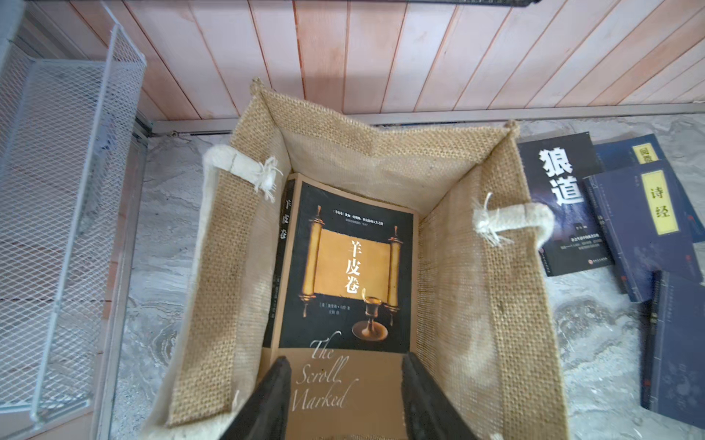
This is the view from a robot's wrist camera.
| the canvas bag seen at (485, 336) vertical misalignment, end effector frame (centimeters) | 5 down |
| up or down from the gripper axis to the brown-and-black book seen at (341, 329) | down |
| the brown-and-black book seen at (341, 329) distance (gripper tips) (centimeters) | 13 |
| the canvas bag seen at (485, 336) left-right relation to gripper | right |
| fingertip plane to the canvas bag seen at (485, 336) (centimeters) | 5 |
